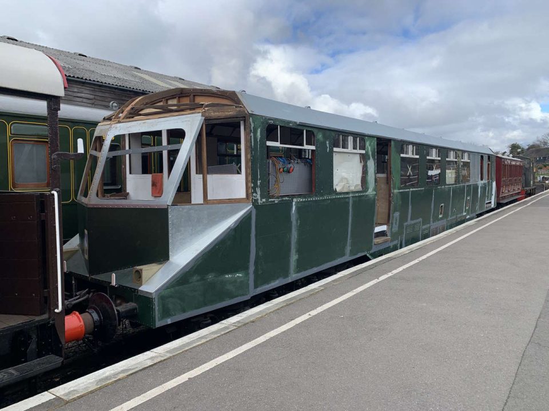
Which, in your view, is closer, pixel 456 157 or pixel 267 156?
pixel 267 156

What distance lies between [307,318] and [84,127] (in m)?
4.76

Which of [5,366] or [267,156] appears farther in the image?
[267,156]

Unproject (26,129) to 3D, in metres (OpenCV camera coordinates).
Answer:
(-3.59, -1.10, 6.09)

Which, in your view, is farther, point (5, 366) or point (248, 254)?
point (248, 254)

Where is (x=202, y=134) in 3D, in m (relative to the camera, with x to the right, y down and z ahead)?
(-0.81, -0.80, 4.70)

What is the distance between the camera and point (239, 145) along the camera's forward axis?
18.1 feet

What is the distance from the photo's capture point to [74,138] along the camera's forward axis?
22.1 feet

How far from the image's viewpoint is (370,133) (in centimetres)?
757

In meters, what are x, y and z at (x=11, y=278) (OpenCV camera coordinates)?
(-2.08, 0.58, 3.33)

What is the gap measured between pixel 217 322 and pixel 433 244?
635cm

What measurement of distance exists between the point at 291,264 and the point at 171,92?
274 centimetres

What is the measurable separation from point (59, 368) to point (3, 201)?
238cm

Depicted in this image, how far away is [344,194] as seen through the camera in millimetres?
6844

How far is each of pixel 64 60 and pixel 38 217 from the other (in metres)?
12.8

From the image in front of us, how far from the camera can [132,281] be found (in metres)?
4.33

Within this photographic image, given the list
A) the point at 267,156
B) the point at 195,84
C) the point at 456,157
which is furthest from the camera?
the point at 195,84

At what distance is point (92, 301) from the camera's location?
4.54 m

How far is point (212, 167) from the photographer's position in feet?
18.2

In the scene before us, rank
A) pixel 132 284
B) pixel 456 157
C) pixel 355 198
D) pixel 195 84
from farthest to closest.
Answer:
pixel 195 84
pixel 456 157
pixel 355 198
pixel 132 284

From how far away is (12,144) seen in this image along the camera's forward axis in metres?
5.98

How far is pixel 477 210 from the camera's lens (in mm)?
15422

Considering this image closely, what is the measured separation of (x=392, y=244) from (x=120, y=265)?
5.86 meters
